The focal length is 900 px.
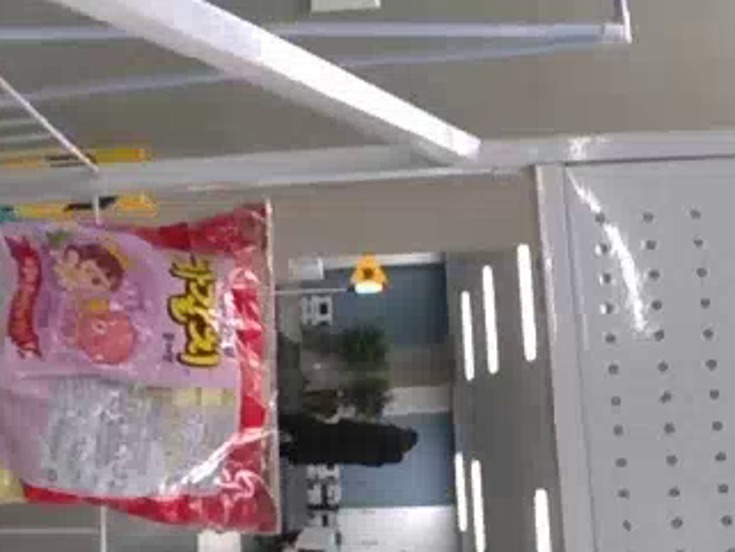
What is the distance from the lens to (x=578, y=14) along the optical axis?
1572 mm

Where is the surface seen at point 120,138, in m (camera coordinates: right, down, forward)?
(-0.440, -0.244, 1.568)

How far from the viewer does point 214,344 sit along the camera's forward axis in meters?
0.447

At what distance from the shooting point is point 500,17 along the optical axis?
1577 millimetres

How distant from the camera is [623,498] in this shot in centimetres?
47.8

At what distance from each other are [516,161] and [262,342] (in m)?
0.169

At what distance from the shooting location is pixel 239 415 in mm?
457

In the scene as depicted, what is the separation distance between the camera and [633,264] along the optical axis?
1.629ft

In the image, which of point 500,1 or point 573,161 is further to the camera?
point 500,1

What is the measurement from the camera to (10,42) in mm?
1573

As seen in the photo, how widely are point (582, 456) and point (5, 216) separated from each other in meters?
0.318

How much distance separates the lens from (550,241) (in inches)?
19.58

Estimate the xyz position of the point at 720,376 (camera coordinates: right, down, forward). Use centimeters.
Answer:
(18.2, 5.3, 48.9)

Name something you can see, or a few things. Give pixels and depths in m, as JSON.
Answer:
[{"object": "snack bag", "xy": [65, 358], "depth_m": 0.405}]

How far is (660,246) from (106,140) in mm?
1257

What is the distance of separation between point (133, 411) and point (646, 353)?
267 mm
